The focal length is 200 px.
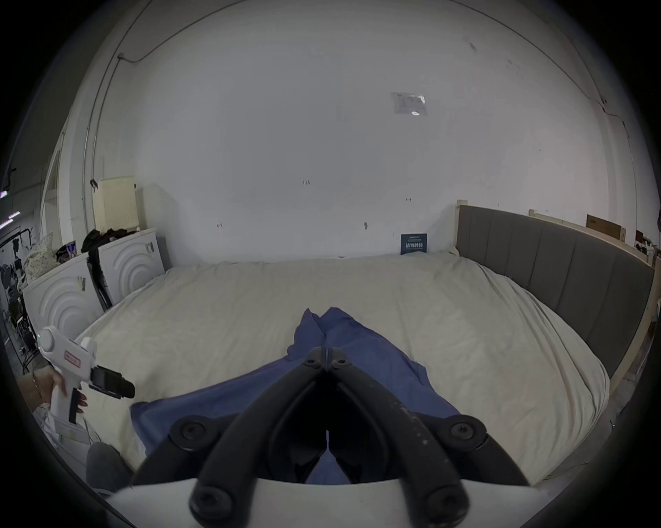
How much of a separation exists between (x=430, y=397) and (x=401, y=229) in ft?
3.314

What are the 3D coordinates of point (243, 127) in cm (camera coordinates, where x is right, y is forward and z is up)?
(-55.5, 96.8, 87.6)

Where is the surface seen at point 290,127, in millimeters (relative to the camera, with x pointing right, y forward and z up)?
(-241, 969, 827)

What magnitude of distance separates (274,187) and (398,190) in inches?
29.47

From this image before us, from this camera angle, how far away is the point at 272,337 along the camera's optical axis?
19.54 inches

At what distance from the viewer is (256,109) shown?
924 mm

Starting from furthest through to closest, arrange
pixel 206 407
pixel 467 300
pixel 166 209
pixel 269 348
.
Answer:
1. pixel 166 209
2. pixel 467 300
3. pixel 269 348
4. pixel 206 407

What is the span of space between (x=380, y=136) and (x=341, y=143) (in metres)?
0.239

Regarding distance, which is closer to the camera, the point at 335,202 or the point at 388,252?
the point at 335,202

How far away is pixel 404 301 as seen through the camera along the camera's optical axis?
2.001 ft

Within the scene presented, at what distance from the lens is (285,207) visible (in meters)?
1.137

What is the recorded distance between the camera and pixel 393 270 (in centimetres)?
87.5

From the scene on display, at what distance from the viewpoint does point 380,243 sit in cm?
118.0

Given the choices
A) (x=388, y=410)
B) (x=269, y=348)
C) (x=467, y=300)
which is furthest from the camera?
(x=467, y=300)

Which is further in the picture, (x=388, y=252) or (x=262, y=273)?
(x=388, y=252)

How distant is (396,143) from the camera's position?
97.3 cm

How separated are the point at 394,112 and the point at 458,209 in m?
0.713

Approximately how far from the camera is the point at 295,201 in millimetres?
1123

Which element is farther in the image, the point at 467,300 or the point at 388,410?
the point at 467,300

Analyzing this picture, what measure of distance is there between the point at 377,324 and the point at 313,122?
1126mm

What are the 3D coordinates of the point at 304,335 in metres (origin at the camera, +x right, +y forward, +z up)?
(-0.068, 0.486, -0.185)

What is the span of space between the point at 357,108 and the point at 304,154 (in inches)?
17.16

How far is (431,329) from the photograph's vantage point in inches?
18.27
